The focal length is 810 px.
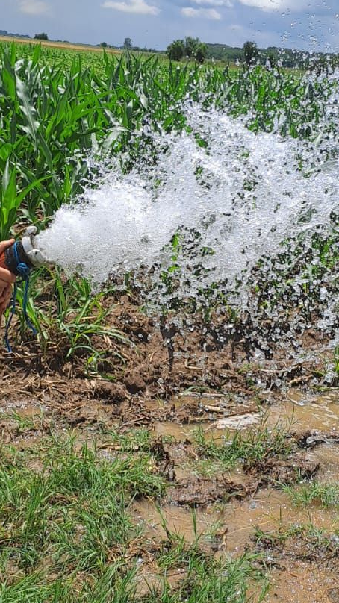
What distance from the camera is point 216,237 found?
192 inches

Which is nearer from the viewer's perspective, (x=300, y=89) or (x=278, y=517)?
(x=278, y=517)

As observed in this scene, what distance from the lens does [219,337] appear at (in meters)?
4.44

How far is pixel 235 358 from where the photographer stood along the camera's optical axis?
14.0 feet

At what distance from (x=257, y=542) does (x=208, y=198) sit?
2.83 metres

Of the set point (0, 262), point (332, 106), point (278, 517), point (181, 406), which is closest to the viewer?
point (0, 262)

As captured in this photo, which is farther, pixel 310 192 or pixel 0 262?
pixel 310 192

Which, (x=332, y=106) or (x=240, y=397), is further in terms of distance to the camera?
(x=332, y=106)

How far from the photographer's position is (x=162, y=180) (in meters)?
5.32

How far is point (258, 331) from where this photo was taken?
452 centimetres

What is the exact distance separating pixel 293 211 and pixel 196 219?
0.62 metres

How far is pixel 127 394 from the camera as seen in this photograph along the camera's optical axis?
3795 mm

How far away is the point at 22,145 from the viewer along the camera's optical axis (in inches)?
206

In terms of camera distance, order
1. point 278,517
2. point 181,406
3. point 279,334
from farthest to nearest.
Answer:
point 279,334
point 181,406
point 278,517

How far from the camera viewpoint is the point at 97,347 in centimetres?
411

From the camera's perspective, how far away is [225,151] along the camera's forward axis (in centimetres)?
570

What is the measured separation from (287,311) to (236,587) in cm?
242

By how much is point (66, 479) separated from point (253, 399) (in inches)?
45.9

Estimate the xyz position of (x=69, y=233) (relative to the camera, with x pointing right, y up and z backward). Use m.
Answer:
(-0.35, 0.24, -2.83)

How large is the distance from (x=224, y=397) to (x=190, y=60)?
19.6ft

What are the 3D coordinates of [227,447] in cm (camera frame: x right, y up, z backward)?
(24, -59, -331)

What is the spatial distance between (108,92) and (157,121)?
69 cm

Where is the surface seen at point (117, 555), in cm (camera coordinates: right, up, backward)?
(-17, -81, -262)
